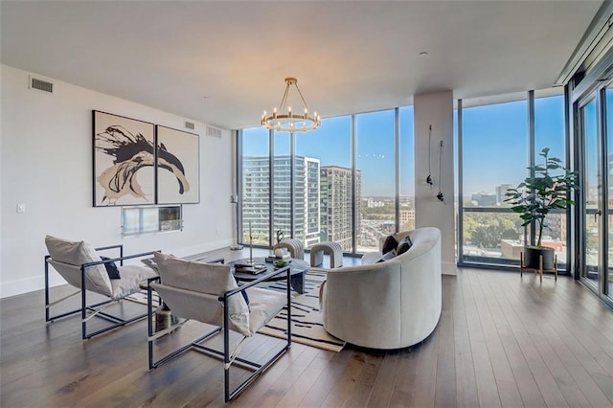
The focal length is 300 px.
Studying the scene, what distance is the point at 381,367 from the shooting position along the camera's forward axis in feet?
7.50

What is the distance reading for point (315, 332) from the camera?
2.84 metres

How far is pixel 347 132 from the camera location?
20.8ft

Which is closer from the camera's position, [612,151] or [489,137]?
[612,151]

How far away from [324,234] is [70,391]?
511 centimetres

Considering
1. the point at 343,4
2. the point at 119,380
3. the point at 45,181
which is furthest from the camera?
the point at 45,181

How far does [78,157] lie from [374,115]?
5.17 metres

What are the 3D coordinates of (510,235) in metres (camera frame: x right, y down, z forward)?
(3.50, 0.54, 5.21)

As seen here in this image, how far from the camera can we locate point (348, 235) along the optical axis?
6.37 meters

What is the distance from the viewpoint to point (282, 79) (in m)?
4.26

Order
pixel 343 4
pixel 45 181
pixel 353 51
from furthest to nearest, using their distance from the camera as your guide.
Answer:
1. pixel 45 181
2. pixel 353 51
3. pixel 343 4

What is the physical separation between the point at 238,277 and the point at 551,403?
2720 millimetres

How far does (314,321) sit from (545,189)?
158 inches

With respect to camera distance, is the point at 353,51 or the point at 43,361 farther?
the point at 353,51

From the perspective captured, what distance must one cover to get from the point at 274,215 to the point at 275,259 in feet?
10.9

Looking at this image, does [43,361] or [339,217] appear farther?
[339,217]

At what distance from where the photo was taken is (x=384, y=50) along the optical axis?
11.2ft

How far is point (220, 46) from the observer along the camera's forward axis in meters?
3.33

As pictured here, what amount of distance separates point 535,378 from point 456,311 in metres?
1.23

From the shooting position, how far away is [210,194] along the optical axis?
711 centimetres

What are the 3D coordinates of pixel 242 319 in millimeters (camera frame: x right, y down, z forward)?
(-434, 786, 2061)

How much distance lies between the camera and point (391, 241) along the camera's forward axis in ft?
12.9

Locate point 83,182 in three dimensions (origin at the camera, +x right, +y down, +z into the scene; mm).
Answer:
(-3449, -334, 4688)
